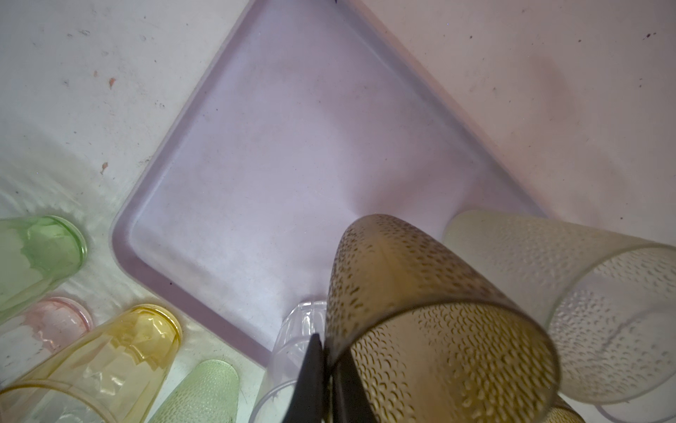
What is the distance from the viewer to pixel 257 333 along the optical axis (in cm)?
23.4

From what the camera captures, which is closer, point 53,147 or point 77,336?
point 53,147

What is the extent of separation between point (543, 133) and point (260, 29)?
0.246 meters

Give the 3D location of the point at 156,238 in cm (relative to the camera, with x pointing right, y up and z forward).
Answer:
(-15.1, -2.2, 21.0)

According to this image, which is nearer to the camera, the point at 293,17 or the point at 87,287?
the point at 293,17

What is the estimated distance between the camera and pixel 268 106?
189 mm

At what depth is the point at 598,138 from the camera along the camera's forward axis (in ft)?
0.674

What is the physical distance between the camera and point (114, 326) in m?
0.188

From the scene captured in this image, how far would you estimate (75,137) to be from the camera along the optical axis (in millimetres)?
191

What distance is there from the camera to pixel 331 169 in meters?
0.200

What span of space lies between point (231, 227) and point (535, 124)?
0.275 meters

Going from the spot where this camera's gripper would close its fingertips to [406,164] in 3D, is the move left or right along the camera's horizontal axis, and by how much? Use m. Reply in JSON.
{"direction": "right", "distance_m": 0.068}

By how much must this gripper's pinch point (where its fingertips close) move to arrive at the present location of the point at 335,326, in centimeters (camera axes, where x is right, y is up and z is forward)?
(0.2, 1.4, -1.4)

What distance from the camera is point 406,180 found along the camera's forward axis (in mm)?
205

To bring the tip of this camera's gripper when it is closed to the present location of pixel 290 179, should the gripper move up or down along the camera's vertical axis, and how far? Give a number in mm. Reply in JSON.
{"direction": "up", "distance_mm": 76}

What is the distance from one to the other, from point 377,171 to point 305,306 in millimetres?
135

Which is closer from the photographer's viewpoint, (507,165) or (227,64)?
(227,64)

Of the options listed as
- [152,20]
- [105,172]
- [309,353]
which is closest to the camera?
[309,353]

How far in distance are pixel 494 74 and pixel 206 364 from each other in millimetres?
355

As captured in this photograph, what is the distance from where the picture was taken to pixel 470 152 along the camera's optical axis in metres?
0.202

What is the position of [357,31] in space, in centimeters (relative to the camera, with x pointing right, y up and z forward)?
(2.4, 12.8, 18.0)

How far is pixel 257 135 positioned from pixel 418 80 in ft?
0.445

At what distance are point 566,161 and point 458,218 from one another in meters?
0.110

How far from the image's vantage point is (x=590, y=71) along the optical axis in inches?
7.64

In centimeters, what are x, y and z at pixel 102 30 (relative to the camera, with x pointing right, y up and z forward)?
(-16.7, 12.6, 17.6)

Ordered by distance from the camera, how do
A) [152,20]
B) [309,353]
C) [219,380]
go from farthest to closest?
[219,380] > [152,20] > [309,353]

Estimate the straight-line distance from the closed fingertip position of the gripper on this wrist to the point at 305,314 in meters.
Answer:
0.132
